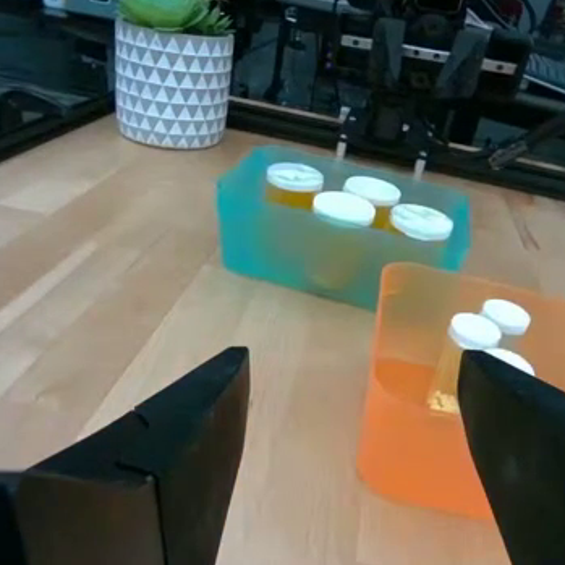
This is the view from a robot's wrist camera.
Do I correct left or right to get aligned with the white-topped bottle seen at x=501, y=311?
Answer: Right
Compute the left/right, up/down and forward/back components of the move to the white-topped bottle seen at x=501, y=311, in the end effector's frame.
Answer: Right by 9.6 centimetres / down by 5.7 centimetres / forward by 17.2 centimetres
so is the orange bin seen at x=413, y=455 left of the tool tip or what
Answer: No
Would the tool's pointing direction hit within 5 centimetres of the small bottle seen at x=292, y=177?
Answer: Yes
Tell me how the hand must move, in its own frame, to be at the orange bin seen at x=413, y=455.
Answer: Right by 3.6 centimetres / down by 9.4 centimetres / forward by 9.6 centimetres
